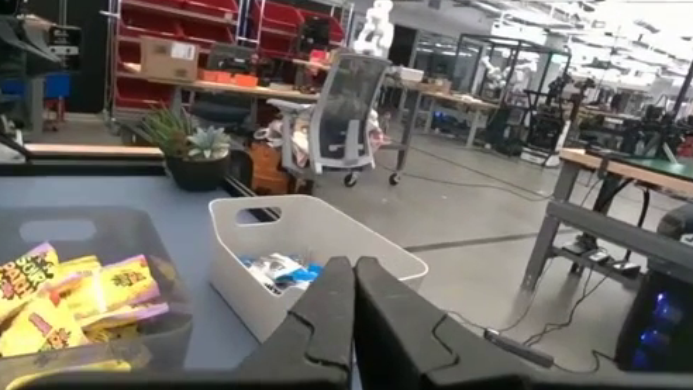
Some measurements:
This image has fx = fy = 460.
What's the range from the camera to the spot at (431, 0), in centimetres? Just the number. 492.9
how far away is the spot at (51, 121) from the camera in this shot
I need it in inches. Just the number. 122.7
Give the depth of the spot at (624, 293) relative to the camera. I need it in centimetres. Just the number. 269.8
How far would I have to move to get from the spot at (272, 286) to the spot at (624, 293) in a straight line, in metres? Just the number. 2.836
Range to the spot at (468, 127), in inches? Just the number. 204.7
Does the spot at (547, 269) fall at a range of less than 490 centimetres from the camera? yes
